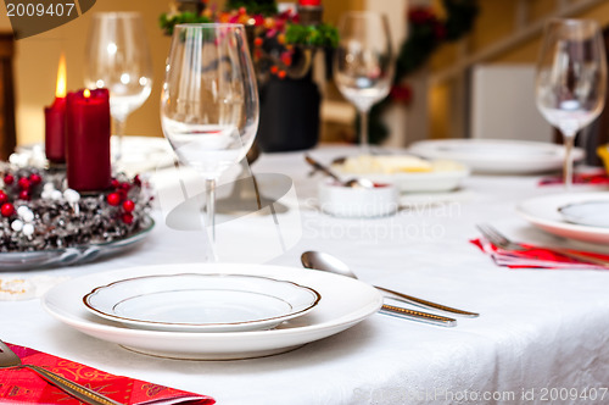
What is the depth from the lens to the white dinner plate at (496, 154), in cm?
234.6
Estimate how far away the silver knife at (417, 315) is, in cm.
132.3
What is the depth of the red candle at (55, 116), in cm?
171.4
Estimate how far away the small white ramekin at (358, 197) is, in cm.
186.0
